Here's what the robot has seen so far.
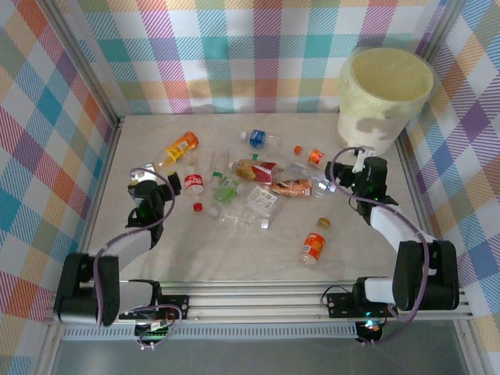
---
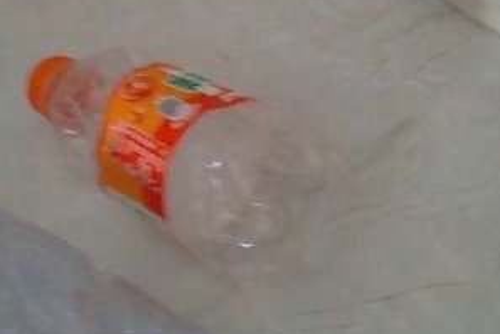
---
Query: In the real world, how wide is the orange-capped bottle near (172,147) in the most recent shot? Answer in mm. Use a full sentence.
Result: The real-world width of the orange-capped bottle near (172,147) in the most recent shot is close to 53 mm.
